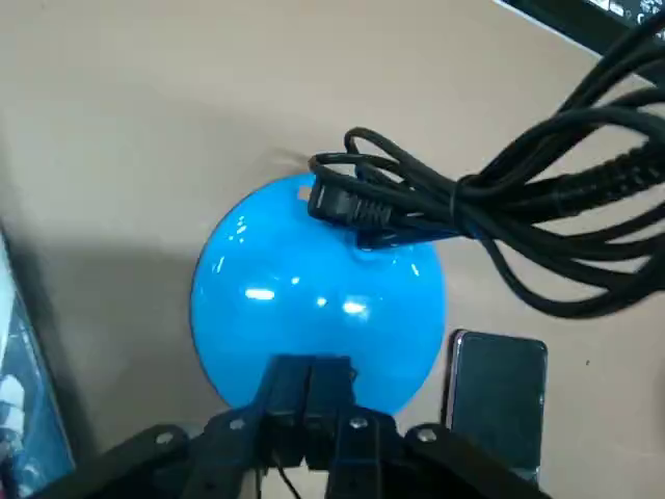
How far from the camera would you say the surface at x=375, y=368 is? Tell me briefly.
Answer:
Along the camera's viewing axis, the surface at x=375, y=368 is 8.4 in out.
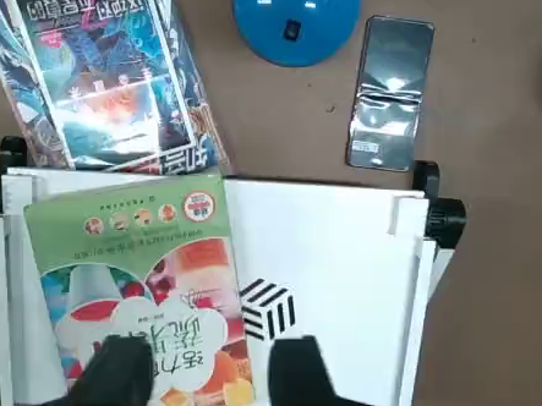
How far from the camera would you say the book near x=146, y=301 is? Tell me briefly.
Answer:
Along the camera's viewing axis, the book near x=146, y=301 is 16.7 in out.
